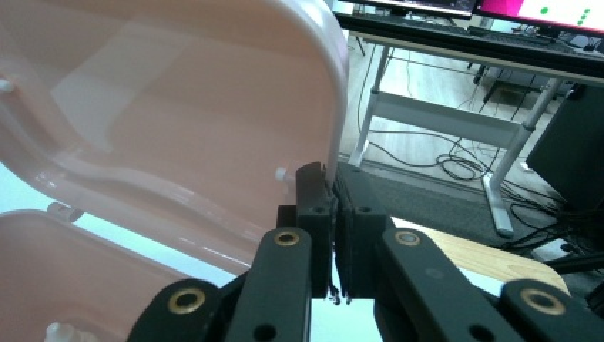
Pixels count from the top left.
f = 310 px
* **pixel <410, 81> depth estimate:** 290.7cm
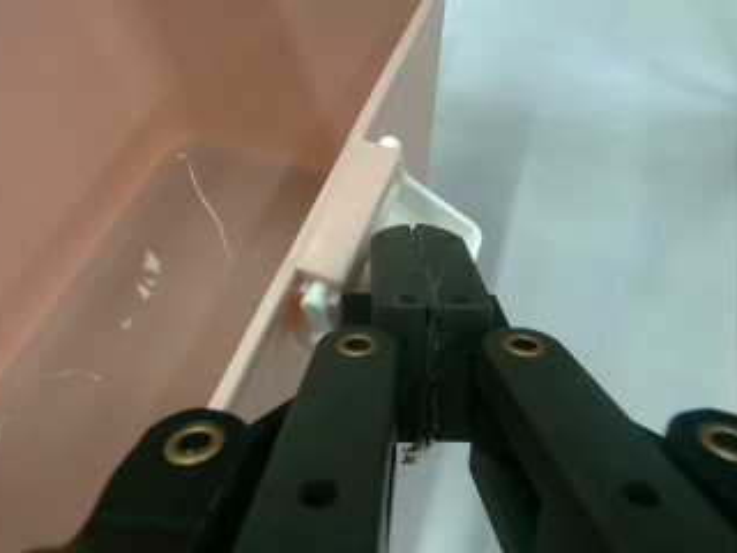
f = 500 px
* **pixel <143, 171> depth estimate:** 26.5cm
